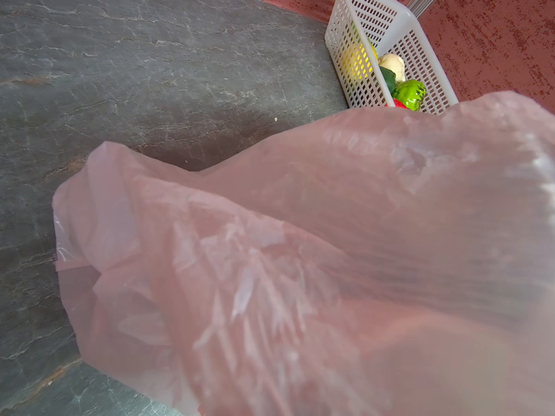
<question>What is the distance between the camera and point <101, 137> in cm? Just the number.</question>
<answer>26.8</answer>
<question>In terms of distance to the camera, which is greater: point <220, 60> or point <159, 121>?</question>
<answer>point <220, 60></answer>
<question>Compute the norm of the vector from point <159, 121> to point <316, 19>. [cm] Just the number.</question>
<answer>48.6</answer>
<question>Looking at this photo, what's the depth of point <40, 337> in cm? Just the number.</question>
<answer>19.6</answer>
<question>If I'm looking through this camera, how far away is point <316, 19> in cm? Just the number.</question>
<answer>56.6</answer>
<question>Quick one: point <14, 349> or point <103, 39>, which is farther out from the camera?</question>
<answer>point <103, 39></answer>
